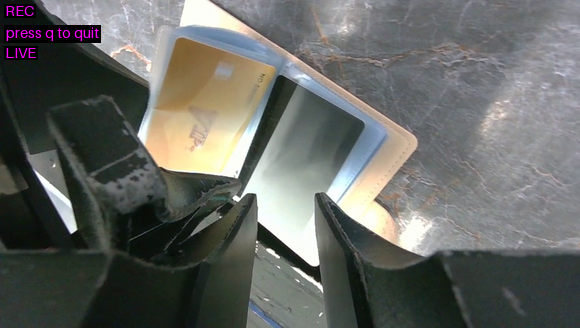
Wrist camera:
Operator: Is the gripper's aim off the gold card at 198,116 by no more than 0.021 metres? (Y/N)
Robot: N
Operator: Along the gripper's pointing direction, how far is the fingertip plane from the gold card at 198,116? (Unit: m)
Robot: about 0.042 metres
